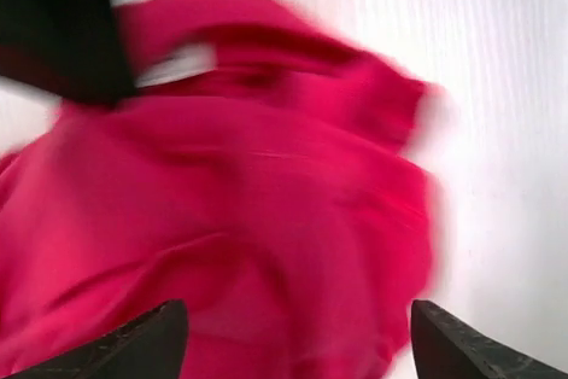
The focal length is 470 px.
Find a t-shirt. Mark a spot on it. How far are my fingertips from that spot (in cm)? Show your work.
Where the fingertips would meet: pixel (294, 308), depth: about 14.9 cm
T-shirt: pixel (201, 200), depth: about 18.0 cm
Ahead = object depth - fingertip depth = 18.0 - 14.9 = 3.1 cm
Right of the fingertips: about -3.7 cm
Down from the fingertips: about -3.7 cm
Distance = sqrt(ahead^2 + right^2 + down^2) = sqrt(3.1^2 + (-3.7)^2 + (-3.7)^2) = 6.1 cm
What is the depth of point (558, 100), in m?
0.206
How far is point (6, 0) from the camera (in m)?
0.126
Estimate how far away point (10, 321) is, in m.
0.205
